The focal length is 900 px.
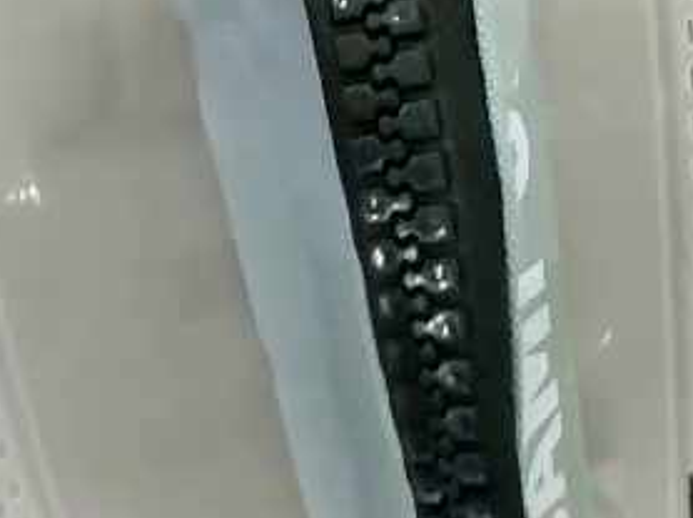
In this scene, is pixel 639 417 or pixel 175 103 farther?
pixel 639 417

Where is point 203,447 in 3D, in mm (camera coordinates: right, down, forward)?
(-40, 51, 242)

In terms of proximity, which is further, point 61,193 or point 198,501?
point 198,501

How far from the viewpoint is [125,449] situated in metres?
0.241

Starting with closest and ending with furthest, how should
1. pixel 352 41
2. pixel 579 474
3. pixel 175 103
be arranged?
pixel 352 41, pixel 175 103, pixel 579 474

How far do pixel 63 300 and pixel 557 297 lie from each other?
0.129m

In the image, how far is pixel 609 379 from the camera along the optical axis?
24.4 centimetres

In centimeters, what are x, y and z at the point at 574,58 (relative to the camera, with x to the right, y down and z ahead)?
(5.7, -5.1, 22.2)

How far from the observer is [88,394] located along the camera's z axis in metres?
0.237

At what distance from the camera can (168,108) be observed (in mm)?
220

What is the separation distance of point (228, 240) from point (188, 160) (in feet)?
0.075

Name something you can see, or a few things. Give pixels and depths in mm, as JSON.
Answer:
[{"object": "black zip", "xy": [397, 287], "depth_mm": 140}]

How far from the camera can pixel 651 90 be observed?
8.84 inches

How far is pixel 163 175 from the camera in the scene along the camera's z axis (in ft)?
0.735

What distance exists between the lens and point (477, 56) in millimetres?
137

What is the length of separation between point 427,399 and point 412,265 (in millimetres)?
22

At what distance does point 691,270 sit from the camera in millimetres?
233
